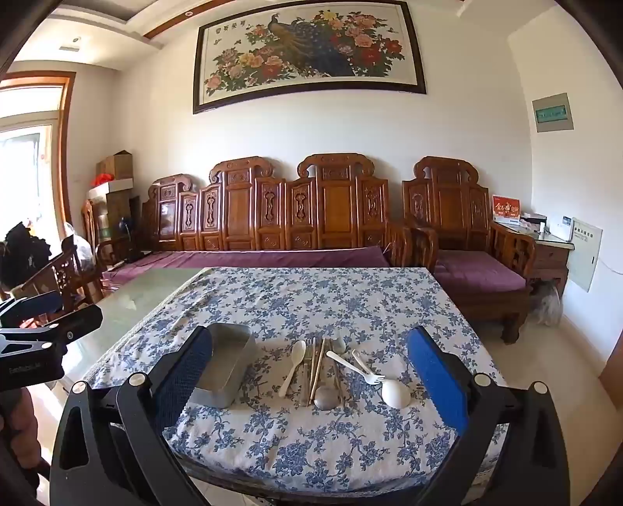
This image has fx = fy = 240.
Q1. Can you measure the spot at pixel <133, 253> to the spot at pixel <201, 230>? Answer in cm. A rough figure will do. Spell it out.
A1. seventy centimetres

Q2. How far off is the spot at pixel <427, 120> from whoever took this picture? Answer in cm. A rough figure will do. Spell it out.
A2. one hundred thirty-five centimetres

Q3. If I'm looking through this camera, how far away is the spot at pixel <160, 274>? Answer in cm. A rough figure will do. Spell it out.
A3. one hundred one centimetres

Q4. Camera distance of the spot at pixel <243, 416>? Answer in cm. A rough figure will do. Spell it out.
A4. thirty-five centimetres

